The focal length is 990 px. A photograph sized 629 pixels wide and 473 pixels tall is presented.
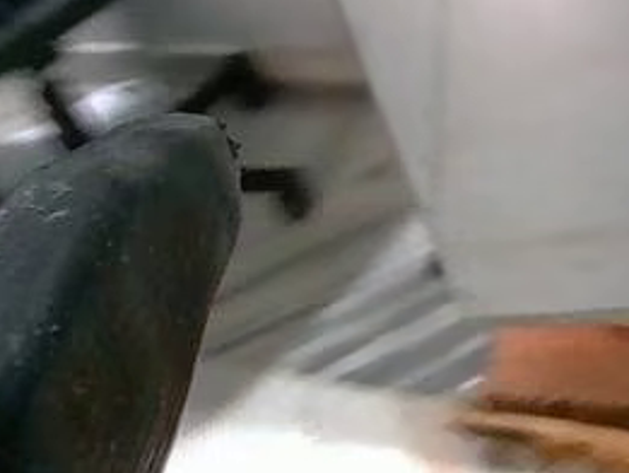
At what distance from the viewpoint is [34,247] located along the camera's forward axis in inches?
2.91

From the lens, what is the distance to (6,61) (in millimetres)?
1016

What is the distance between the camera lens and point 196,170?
0.306ft

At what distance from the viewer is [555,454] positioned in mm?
928

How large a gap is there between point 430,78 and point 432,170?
74mm

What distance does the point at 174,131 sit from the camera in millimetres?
97

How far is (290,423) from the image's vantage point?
3.616 ft

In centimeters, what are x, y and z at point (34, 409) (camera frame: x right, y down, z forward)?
(-1.7, 1.0, 6.6)

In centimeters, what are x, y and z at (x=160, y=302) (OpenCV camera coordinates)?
(-1.2, 0.5, 8.3)

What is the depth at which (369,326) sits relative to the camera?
1148 mm

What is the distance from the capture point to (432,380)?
1.056 metres

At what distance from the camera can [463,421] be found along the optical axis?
0.966 m

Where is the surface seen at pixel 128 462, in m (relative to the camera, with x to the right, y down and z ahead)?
(-0.014, 0.017, 0.080)
